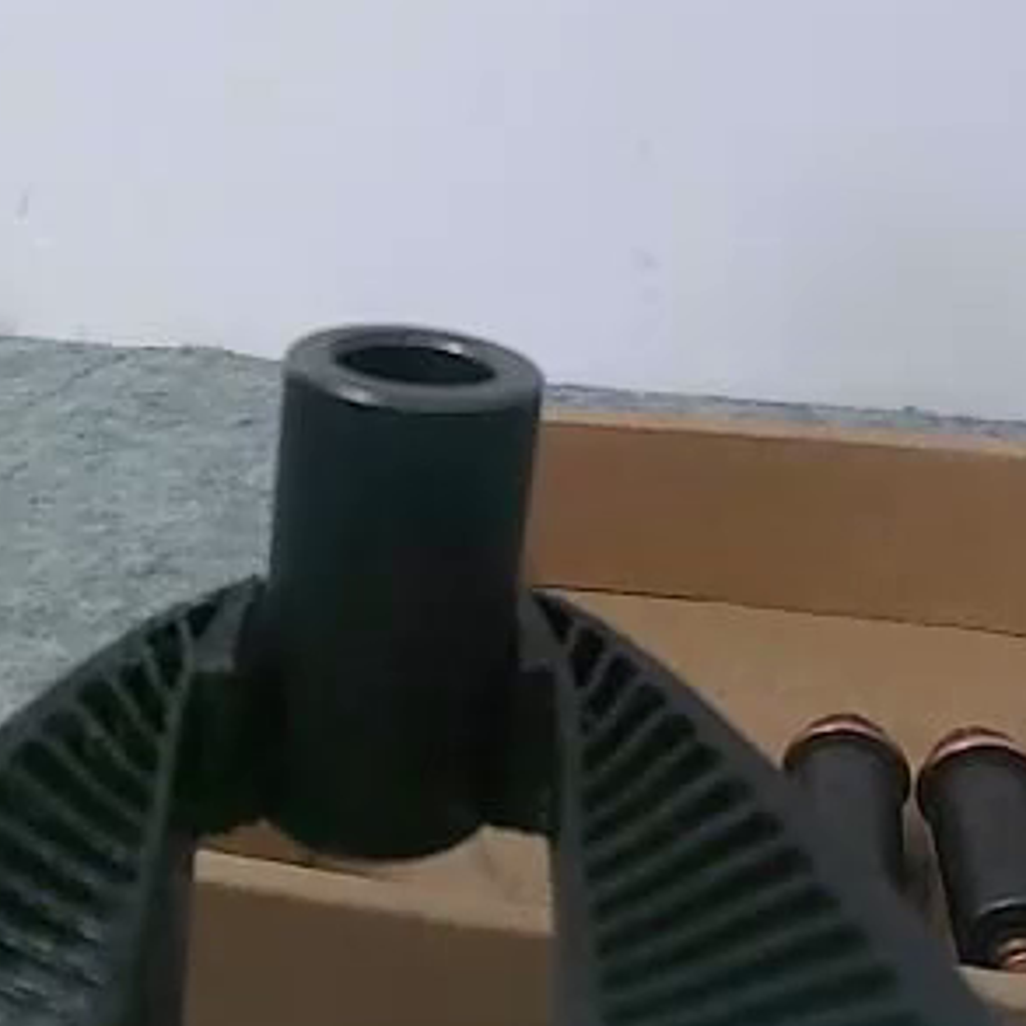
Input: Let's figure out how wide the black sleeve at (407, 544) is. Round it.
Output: 0.02 m
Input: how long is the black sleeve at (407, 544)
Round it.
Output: 0.04 m
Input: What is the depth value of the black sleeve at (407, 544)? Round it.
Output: 0.11 m
